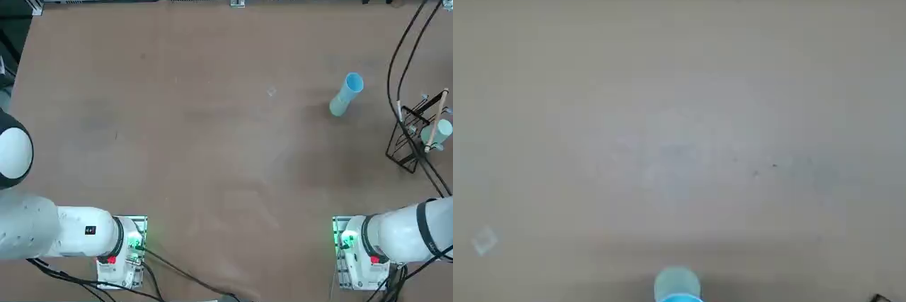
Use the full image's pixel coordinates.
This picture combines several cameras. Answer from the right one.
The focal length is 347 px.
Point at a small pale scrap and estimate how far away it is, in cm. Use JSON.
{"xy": [484, 241], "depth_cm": 57.0}
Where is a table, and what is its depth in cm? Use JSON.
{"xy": [660, 119], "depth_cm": 54.7}
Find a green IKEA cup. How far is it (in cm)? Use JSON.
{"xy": [677, 281], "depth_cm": 50.1}
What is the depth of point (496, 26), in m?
0.551
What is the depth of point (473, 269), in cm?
57.4
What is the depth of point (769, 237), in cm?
54.9
